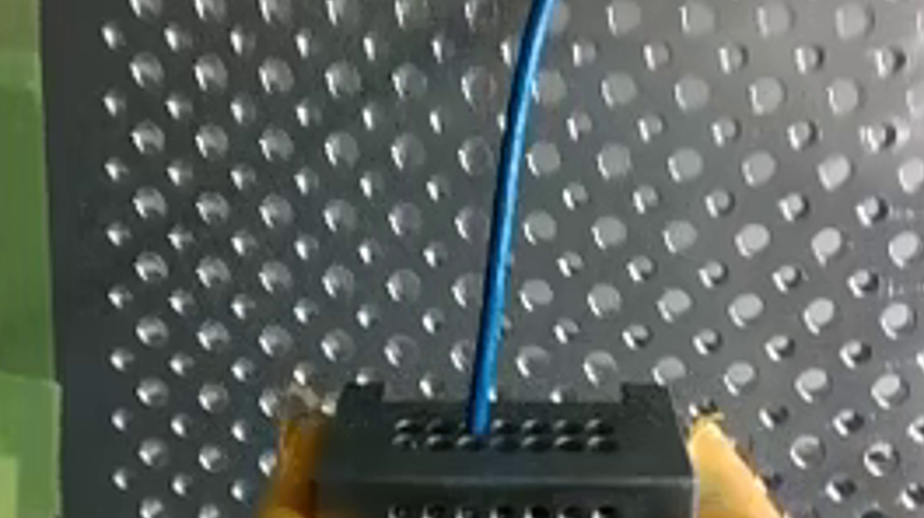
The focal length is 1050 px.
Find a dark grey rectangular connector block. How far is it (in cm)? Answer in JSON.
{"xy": [558, 491], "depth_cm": 11.3}
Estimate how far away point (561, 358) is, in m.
0.309
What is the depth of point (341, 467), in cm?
11.6
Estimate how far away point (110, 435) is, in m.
0.339
